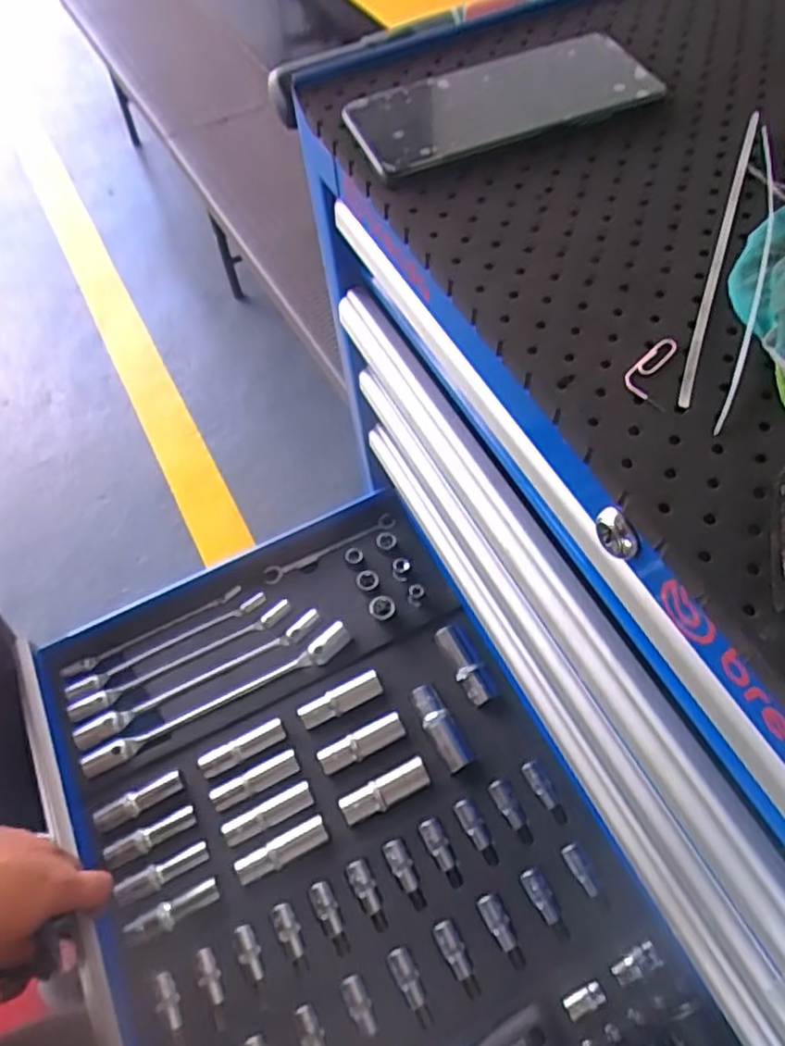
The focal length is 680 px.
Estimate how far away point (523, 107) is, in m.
0.364
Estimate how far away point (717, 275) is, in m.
0.304
